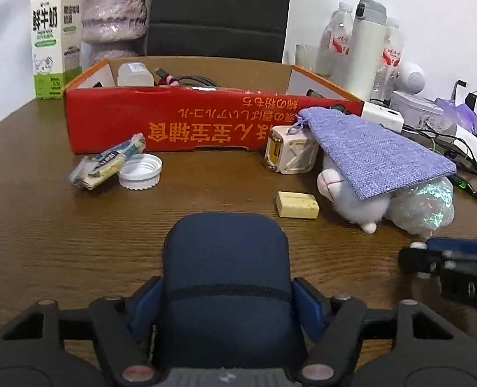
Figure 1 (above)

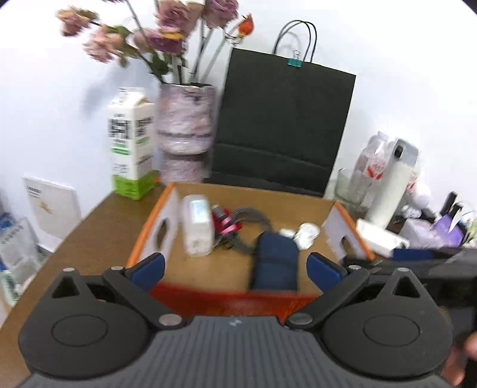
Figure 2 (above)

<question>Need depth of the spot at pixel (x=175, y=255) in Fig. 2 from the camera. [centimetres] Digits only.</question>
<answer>33.3</answer>
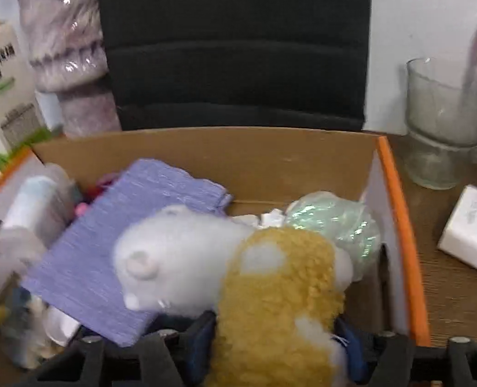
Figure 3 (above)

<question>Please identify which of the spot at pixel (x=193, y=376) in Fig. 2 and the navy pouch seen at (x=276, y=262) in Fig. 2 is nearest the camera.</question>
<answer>spot at pixel (x=193, y=376) in Fig. 2</answer>
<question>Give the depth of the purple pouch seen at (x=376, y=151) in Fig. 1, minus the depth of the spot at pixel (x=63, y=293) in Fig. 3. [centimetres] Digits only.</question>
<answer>4.8</answer>
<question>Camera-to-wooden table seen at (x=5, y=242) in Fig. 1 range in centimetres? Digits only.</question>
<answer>17.7</answer>
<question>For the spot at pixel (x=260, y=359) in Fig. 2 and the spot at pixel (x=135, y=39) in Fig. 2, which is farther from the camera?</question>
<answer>spot at pixel (x=135, y=39) in Fig. 2</answer>
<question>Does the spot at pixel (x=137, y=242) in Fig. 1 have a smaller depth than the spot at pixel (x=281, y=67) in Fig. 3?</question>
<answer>yes</answer>
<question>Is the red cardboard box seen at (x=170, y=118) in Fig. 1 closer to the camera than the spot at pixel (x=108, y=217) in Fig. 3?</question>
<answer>no</answer>
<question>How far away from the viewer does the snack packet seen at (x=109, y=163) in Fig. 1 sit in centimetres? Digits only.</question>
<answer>23.0</answer>
